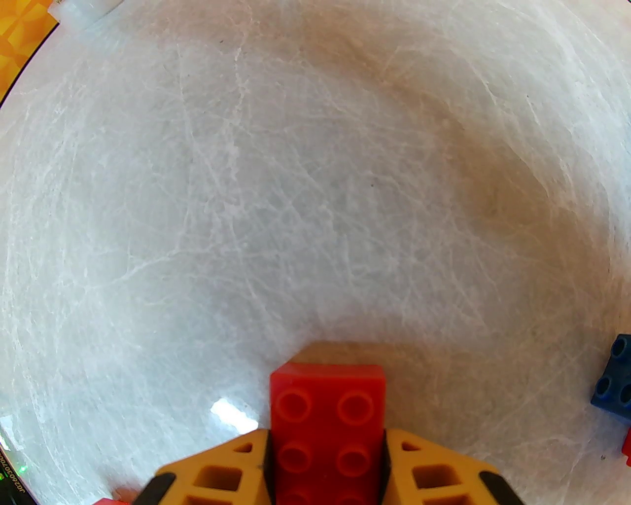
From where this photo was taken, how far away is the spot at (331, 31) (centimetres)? 11.9 cm
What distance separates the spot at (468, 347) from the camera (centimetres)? 9.9 cm
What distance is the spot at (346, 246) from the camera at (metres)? 0.108 m
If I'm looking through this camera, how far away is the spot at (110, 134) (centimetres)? 12.9 cm
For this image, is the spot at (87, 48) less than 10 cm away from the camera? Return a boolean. false
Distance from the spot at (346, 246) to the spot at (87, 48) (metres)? 0.242 m
